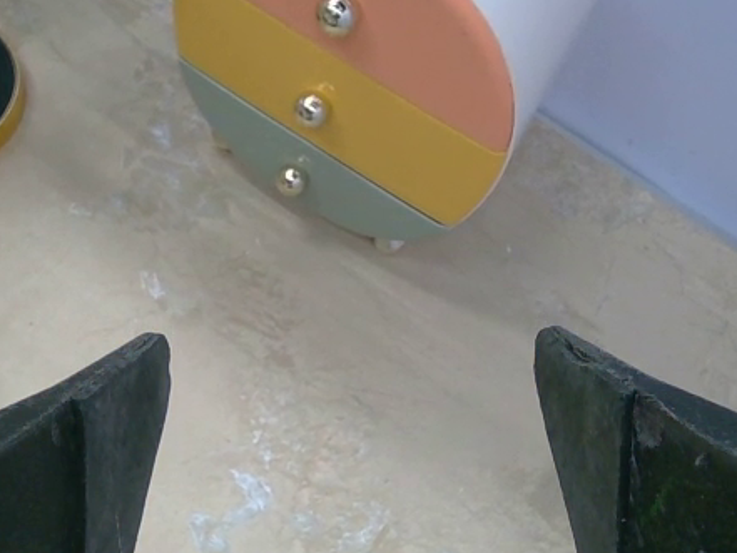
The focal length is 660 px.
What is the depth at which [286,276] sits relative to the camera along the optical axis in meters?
0.493

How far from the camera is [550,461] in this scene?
481 millimetres

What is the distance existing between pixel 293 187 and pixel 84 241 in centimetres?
15.8

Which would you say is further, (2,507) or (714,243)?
(714,243)

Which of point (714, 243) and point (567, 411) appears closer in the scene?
point (567, 411)

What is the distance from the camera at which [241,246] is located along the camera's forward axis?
0.495m

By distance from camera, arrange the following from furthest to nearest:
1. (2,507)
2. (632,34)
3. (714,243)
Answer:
(714,243) > (632,34) > (2,507)

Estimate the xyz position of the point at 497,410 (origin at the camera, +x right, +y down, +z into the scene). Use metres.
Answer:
(0.095, 0.099, 0.489)

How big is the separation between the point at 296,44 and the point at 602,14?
303 millimetres

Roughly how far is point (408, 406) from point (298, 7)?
0.909ft

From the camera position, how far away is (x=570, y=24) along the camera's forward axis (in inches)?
15.32

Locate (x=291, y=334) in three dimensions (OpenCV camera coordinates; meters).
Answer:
(-0.056, 0.042, 0.475)

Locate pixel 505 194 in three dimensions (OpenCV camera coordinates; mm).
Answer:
(119, -71, 573)

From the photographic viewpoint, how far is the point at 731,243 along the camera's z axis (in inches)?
24.14

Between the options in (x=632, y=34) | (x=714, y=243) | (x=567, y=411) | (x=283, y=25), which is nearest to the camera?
(x=567, y=411)

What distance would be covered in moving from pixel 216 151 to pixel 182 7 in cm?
14.3

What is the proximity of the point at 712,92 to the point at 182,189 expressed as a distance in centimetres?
43.8

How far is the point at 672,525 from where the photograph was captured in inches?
3.39

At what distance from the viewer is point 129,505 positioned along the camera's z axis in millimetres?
123

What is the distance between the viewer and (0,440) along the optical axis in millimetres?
85

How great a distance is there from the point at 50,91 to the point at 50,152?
5.9 cm

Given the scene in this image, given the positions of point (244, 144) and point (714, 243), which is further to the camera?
point (714, 243)

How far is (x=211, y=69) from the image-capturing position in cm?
42.5
